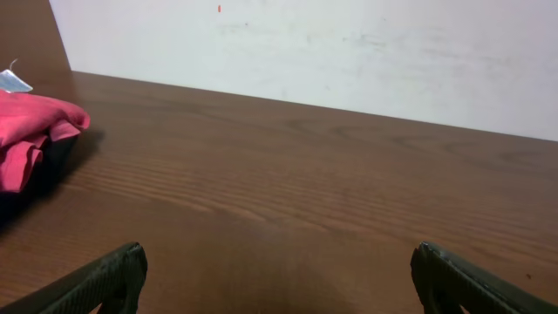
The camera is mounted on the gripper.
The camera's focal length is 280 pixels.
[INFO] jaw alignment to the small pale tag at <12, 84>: left 33 centimetres and up 0 centimetres
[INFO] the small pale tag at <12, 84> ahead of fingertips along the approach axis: 28 centimetres
